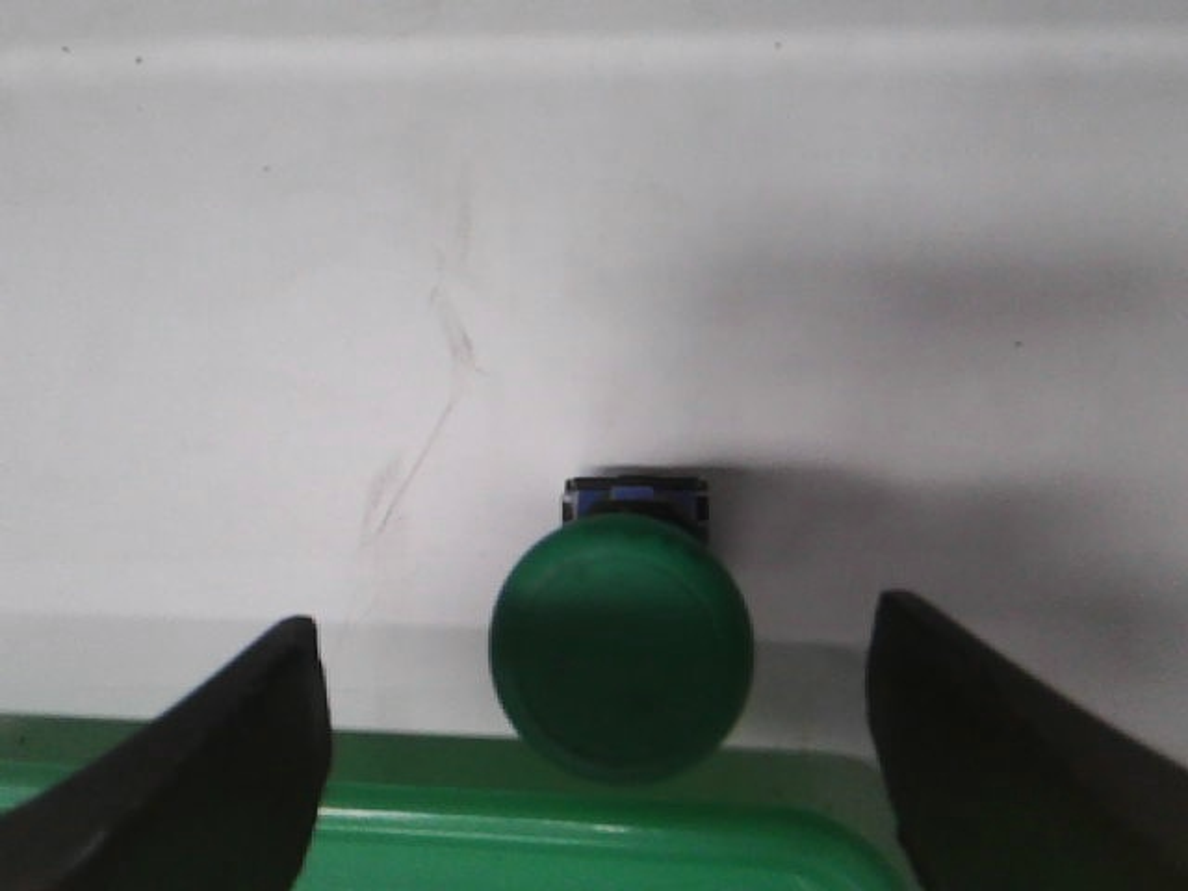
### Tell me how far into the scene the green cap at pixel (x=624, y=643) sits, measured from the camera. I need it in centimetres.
Maybe 13.2 cm.

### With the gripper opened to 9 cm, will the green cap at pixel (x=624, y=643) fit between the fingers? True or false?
true

